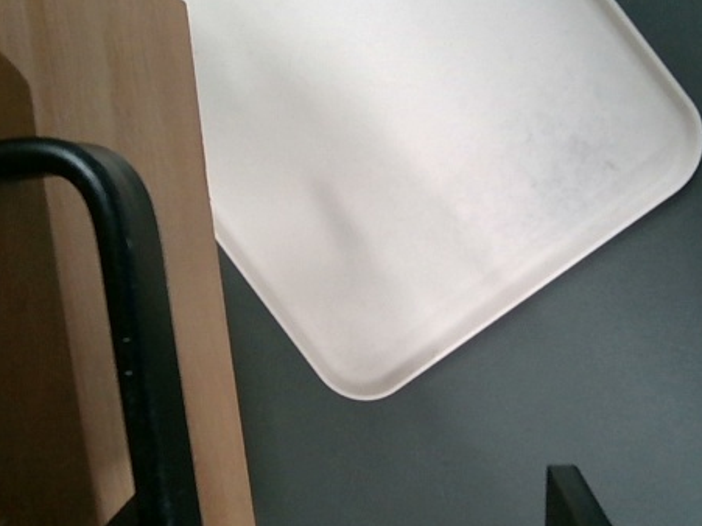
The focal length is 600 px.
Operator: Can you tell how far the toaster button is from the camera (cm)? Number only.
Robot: Not found.
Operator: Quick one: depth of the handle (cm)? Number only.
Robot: 11.3
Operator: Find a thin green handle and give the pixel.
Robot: Not in the image.
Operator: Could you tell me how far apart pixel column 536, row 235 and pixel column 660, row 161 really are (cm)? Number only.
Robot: 8.1
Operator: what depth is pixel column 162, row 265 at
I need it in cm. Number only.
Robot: 12.1
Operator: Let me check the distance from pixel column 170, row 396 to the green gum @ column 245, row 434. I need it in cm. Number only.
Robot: Can't see any green gum.
